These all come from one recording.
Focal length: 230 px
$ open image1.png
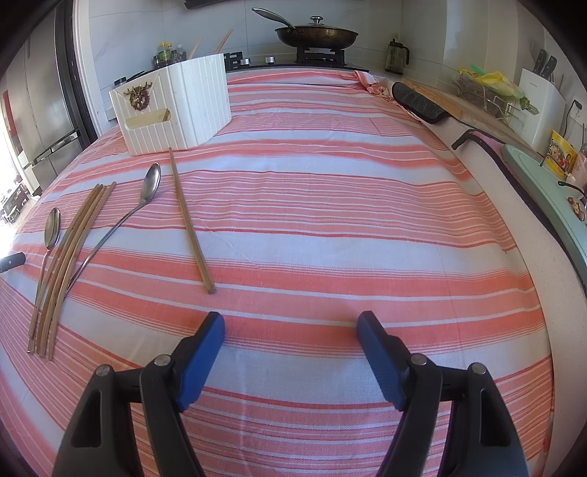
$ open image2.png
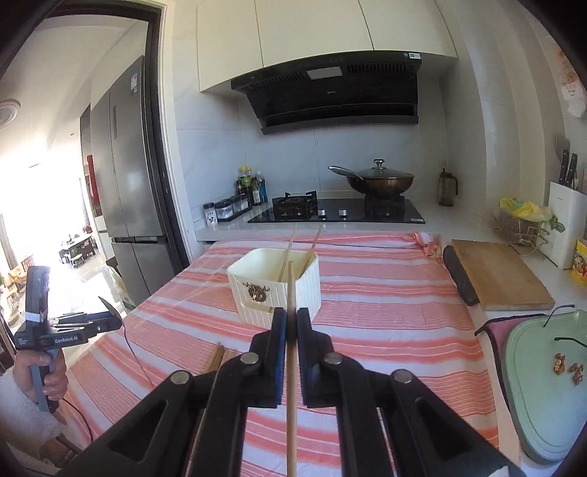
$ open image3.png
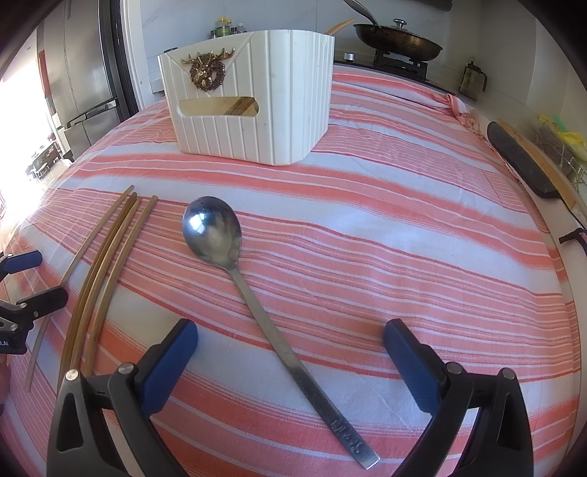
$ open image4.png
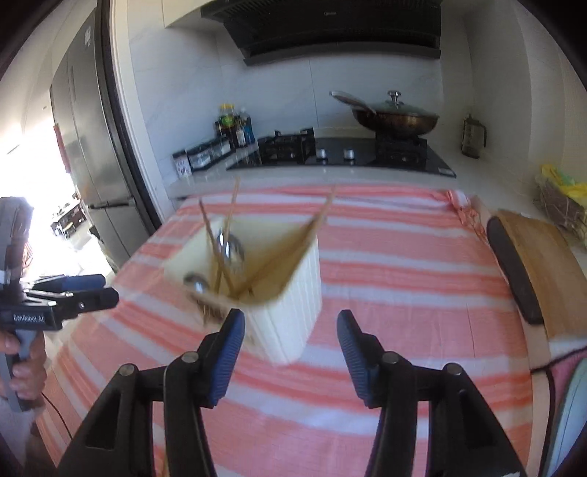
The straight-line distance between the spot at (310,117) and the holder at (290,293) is 103 centimetres.
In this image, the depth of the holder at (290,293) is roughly 19 centimetres.
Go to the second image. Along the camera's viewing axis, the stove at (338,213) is 94 centimetres out.
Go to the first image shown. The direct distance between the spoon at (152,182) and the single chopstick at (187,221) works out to 7 centimetres.
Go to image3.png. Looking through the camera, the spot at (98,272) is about 12 centimetres away.
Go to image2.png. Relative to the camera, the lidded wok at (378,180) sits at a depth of 80 centimetres.
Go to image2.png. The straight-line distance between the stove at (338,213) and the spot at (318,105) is 59 centimetres.
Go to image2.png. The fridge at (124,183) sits 100 centimetres from the camera.
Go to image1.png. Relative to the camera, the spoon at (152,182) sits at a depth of 18 centimetres.
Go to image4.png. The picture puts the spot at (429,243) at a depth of 38 centimetres.
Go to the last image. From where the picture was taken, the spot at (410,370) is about 6 centimetres away.
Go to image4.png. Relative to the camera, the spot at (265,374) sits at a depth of 25 centimetres.
